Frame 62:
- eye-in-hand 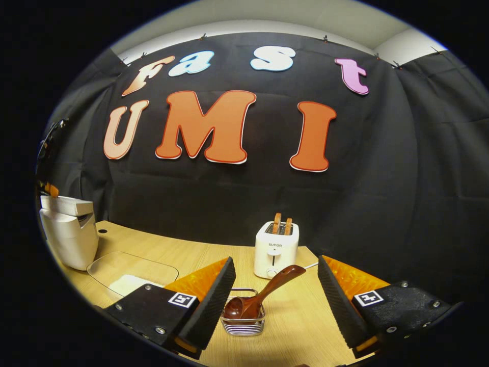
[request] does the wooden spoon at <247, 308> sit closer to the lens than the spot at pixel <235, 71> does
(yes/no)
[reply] Yes.
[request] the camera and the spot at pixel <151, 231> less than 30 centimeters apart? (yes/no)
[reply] No.
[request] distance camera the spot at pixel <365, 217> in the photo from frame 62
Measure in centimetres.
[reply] ~52.8 centimeters.
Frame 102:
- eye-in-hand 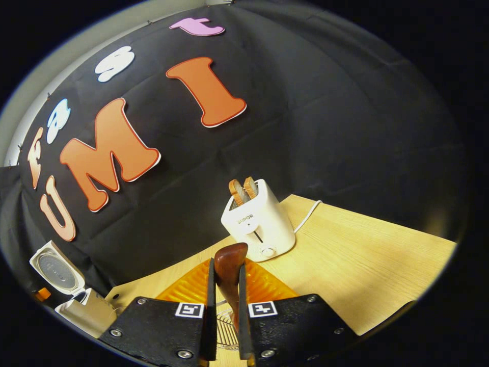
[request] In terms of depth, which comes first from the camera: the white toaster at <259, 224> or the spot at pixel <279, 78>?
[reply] The white toaster at <259, 224>.
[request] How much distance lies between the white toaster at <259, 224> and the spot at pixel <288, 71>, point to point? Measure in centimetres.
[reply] ~58.5 centimeters.
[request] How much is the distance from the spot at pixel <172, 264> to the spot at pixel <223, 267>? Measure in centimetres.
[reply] ~59.6 centimeters.
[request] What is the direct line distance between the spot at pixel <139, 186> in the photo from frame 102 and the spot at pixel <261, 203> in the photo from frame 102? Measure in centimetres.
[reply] ~38.6 centimeters.
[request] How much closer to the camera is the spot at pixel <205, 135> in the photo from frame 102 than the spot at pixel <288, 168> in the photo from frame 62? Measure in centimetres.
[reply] 10.6 centimeters.
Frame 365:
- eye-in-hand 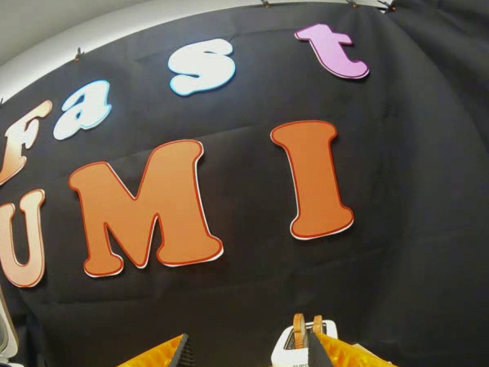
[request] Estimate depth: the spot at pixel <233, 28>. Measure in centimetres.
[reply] ~63.7 centimeters.
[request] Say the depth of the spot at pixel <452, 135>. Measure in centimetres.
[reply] ~55.9 centimeters.
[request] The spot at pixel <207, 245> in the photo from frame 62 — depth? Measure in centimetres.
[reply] ~64.1 centimeters.
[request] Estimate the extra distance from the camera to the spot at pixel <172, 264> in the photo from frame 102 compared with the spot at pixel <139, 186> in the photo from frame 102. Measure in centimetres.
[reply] ~10.4 centimeters.
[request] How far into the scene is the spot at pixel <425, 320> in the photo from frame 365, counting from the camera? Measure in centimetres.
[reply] ~47.6 centimeters.
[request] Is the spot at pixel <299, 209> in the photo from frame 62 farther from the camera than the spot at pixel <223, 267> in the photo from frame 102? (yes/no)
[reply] Yes.
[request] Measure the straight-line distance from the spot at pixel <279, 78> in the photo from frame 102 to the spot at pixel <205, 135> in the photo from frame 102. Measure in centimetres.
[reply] ~36.8 centimeters.
